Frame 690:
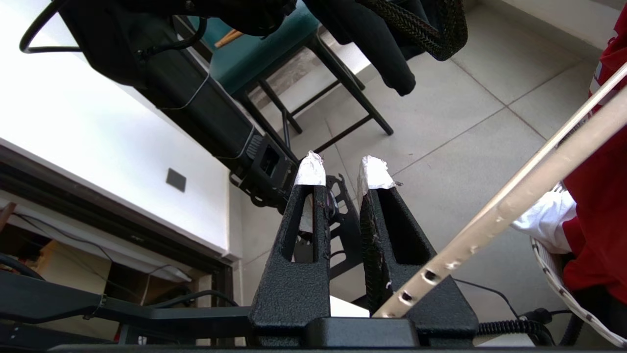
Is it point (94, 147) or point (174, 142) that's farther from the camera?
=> point (174, 142)
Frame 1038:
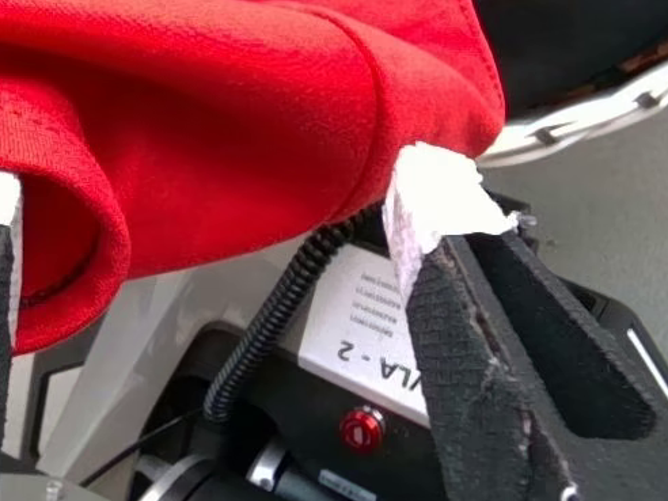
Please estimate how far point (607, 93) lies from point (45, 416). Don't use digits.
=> twenty inches
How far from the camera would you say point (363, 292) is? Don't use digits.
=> twenty-two inches
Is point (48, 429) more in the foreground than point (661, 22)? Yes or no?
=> no
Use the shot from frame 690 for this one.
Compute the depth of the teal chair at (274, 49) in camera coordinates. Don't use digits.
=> thirty-eight inches
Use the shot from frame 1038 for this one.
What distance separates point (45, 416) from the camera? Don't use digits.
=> twenty-eight inches
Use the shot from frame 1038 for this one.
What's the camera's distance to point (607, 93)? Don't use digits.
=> sixteen inches
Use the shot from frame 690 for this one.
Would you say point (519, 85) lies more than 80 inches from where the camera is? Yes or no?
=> no
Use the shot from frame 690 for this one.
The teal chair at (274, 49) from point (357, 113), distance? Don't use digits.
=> twenty-four inches
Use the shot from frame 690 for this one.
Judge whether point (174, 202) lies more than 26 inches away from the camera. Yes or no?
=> yes
